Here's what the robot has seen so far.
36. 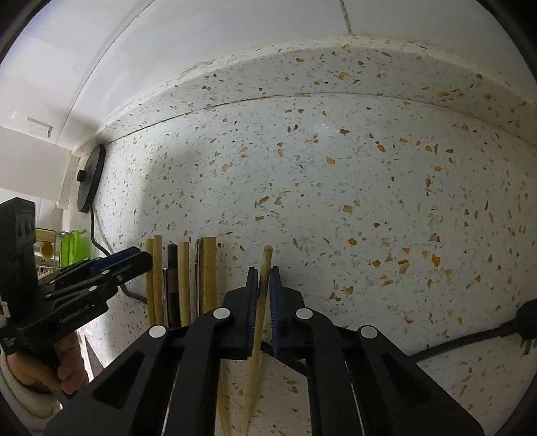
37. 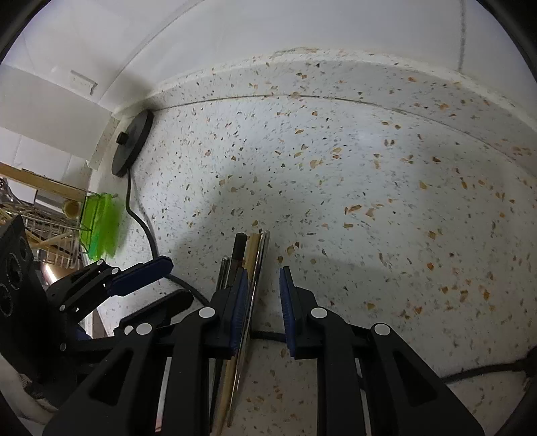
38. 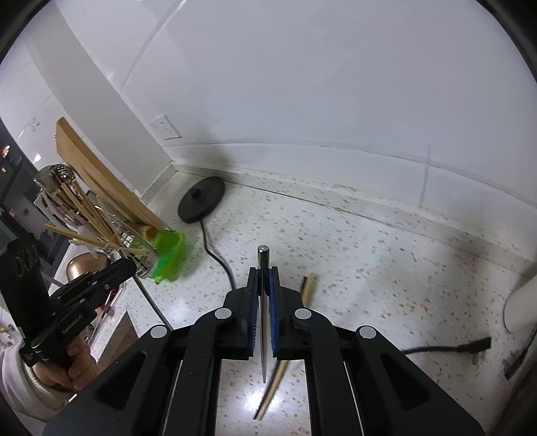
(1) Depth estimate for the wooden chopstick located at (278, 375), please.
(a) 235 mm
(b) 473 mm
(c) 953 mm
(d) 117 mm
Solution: (a) 235 mm
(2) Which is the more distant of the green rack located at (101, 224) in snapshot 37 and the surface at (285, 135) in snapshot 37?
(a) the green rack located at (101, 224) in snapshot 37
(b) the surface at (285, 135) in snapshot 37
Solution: (a) the green rack located at (101, 224) in snapshot 37
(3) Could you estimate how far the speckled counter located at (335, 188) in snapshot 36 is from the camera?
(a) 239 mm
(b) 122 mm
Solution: (b) 122 mm
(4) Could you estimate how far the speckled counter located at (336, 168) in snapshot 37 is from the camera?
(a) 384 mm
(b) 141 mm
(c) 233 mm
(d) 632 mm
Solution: (b) 141 mm
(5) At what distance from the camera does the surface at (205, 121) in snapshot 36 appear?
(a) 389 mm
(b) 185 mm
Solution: (b) 185 mm
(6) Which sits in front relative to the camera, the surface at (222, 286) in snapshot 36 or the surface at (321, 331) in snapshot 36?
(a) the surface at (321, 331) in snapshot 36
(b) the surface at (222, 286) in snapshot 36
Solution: (a) the surface at (321, 331) in snapshot 36
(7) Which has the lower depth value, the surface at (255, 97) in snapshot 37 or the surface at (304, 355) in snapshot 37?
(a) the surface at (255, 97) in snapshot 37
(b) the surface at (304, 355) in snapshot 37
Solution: (b) the surface at (304, 355) in snapshot 37
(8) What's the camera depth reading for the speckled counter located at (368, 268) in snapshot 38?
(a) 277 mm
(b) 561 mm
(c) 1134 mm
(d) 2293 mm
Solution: (a) 277 mm
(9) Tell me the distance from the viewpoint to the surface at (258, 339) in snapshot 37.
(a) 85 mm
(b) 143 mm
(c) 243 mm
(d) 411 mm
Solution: (b) 143 mm
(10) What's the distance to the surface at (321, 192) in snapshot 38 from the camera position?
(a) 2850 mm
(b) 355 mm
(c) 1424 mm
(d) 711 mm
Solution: (b) 355 mm
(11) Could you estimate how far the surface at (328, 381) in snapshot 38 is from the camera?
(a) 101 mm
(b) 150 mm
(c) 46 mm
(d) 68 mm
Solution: (c) 46 mm
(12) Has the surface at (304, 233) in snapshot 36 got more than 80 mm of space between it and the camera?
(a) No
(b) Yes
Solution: (b) Yes
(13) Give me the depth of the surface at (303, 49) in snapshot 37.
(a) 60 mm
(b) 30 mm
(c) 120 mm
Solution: (c) 120 mm
